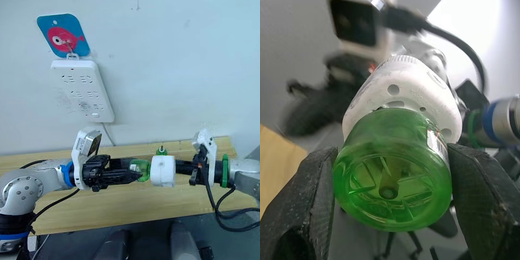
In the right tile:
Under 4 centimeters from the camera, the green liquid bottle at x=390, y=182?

No

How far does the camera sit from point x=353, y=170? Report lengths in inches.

3.4 inches

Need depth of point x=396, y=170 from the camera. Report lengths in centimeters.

8.5 centimeters

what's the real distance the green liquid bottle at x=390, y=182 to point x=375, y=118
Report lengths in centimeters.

2.7 centimeters

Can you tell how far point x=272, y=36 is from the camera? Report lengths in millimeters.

582 millimeters

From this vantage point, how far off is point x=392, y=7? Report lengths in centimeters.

16.6 centimeters

